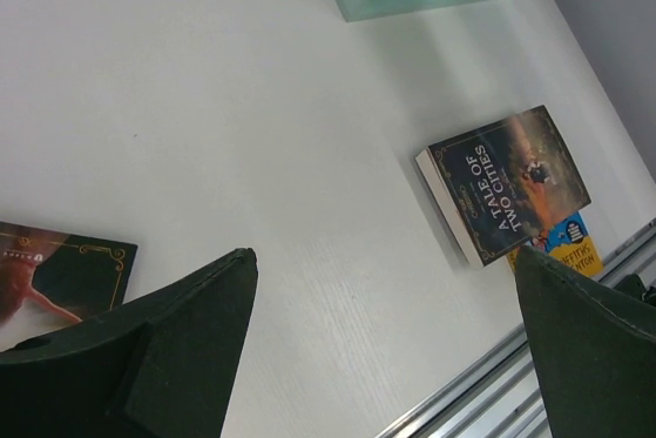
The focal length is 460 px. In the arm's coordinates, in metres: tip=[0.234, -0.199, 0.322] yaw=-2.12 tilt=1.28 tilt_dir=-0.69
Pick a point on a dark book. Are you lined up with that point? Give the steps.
Dark book: at (505, 181)
Spot straight below the gripper: (238, 335)
Error right in the picture ≈ 0.279 m
Error up in the picture ≈ 0.185 m
Picture right, in the arm's axes = (cos(yaw), sin(yaw)) = (cos(-2.12), sin(-2.12)) = (-0.522, -0.853)
Picture up, in the arm's axes = (-sin(yaw), cos(yaw)) = (0.853, -0.522)
Move = error right × picture right + error up × picture up = 0.279 × (-0.522, -0.853) + 0.185 × (0.853, -0.522) = (0.012, -0.335) m
Goal = tip + move = (0.234, -0.199) + (0.012, -0.335) = (0.246, -0.534) m
Length of the move = √(0.012² + (-0.335)²) = 0.335 m
Lined up (within 0.02 m)? 0.335 ≥ 0.02, so no
